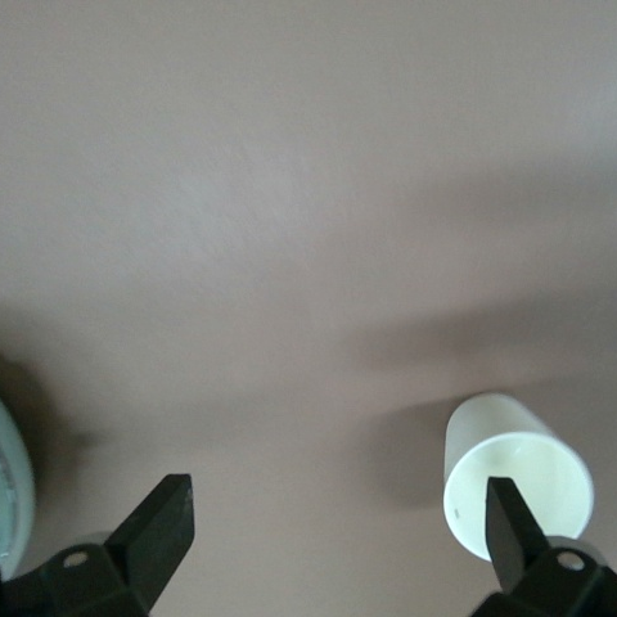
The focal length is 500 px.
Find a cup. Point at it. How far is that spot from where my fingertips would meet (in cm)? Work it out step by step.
Where the fingertips would meet: at (339, 502), depth: about 16.4 cm
Cup: at (496, 437), depth: about 25.0 cm
Forward = object depth - fingertip depth = 25.0 - 16.4 = 8.6 cm
Right of the fingertips: about 7.4 cm
Down from the fingertips: about 0.0 cm
Total distance = sqrt(forward^2 + right^2 + down^2) = sqrt(8.6^2 + 7.4^2 + 0.0^2) = 11.3 cm
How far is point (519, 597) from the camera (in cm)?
9.3
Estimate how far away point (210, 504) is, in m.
0.36
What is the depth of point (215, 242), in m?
0.32
